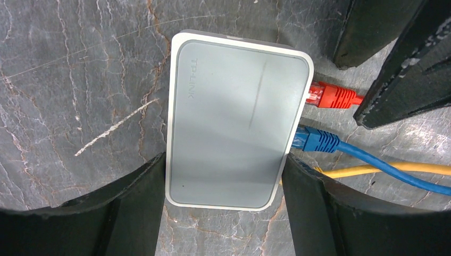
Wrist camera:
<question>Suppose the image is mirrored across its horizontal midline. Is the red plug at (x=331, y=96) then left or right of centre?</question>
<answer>right</answer>
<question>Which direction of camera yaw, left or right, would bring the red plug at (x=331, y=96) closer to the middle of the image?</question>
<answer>right</answer>
